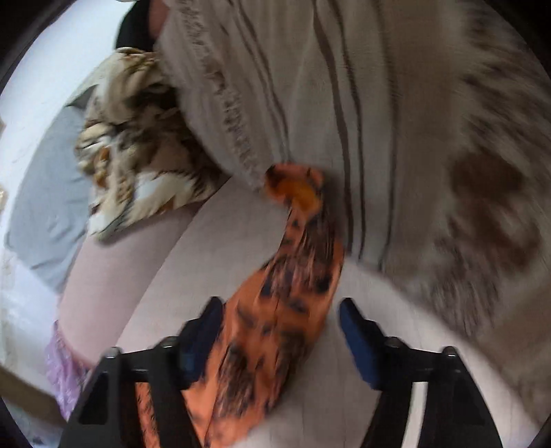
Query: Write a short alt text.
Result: Gripper above an orange and black cloth
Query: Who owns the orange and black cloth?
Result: The photo doesn't show who owns it, so I can't tell.
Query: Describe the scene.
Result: A black gripper with ridged fingers reaches in from the bottom toward a twisted orange and black cloth lying on a pale surface. A large striped, patterned fabric in beige and brown rises on the right. More fabrics, including a crumpled brown and cream patterned one and a grey one, lie on the left.
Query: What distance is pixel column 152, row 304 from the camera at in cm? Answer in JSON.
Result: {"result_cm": 37.1}
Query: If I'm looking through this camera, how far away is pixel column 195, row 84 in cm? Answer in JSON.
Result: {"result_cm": 19.5}
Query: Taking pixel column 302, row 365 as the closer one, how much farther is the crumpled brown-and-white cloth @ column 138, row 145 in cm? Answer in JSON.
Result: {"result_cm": 18.5}
